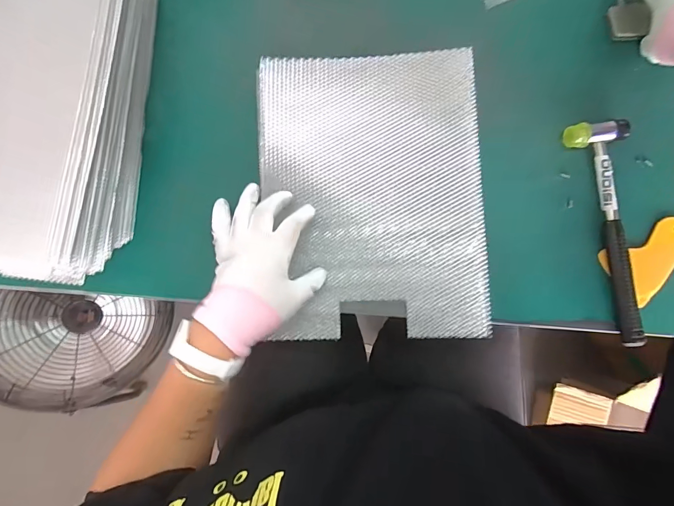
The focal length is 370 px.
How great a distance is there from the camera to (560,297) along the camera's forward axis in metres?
0.420

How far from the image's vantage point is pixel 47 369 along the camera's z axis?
83.5 centimetres

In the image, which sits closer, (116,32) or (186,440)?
(186,440)

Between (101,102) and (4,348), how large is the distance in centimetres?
73.9

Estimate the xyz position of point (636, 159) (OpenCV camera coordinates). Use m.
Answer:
(0.341, -0.107, 0.420)

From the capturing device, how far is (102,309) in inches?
35.73

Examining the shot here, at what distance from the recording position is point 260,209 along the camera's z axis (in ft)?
1.267

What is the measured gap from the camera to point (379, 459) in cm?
28.1

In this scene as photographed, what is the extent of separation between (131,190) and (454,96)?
39.5cm

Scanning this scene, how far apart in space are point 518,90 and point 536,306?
0.882ft

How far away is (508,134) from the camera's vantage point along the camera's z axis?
18.10 inches

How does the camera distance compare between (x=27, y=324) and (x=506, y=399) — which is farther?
(x=27, y=324)

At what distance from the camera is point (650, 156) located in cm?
41.3

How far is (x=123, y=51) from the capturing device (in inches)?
15.27

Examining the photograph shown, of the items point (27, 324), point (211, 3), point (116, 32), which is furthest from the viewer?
point (27, 324)

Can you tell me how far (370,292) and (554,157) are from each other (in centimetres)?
26.7

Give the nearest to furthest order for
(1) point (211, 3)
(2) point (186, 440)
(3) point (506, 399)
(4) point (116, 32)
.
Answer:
1. (2) point (186, 440)
2. (4) point (116, 32)
3. (1) point (211, 3)
4. (3) point (506, 399)

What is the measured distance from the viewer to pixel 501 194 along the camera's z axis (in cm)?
46.6

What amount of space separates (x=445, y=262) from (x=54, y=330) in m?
0.893

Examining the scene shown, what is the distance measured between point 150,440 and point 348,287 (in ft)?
0.783

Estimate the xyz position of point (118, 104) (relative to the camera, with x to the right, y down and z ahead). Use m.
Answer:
(-0.231, -0.157, 0.390)

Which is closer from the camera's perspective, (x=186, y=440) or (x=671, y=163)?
(x=186, y=440)

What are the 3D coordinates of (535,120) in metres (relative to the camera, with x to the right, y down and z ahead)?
(0.241, -0.161, 0.449)
